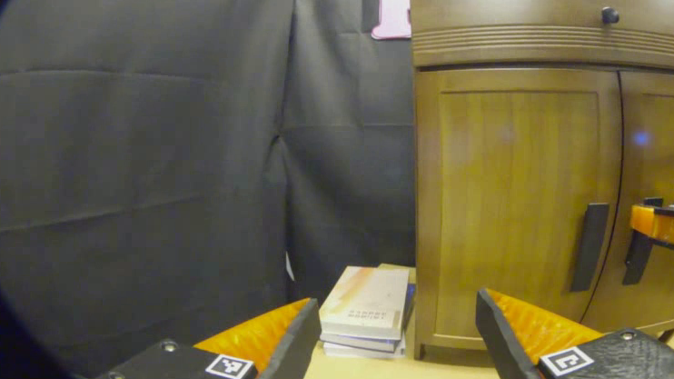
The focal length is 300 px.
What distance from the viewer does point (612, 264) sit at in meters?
0.28

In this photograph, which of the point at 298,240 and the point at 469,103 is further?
the point at 298,240

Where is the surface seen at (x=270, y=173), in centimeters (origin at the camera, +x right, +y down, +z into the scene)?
(-23.4, -5.9, 99.2)

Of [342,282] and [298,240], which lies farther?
[298,240]

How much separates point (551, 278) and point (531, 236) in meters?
0.10

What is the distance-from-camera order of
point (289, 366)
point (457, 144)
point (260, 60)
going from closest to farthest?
1. point (289, 366)
2. point (457, 144)
3. point (260, 60)

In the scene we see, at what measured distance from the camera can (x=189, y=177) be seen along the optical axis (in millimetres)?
757

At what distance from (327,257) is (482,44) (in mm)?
958

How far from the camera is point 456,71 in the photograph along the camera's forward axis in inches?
13.21

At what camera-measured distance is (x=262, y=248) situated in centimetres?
94.9

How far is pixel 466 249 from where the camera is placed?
398 mm

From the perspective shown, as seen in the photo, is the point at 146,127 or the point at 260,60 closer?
the point at 146,127

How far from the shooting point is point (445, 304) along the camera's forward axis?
1.452 ft

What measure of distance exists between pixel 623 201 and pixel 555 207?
111 mm

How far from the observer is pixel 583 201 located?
28.9 centimetres

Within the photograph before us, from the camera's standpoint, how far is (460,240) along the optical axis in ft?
1.31

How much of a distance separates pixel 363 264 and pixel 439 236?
2.290 feet

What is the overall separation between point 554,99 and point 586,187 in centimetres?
14.6

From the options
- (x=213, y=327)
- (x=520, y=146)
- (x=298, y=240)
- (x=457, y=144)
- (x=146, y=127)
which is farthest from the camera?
(x=298, y=240)

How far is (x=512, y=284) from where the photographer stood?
0.37 m

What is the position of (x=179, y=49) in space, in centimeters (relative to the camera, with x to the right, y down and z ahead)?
(-49.7, -43.7, 67.7)

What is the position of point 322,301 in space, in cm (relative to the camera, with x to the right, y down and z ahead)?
(-8.0, 52.4, 112.2)

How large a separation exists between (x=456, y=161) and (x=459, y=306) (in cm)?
28.7
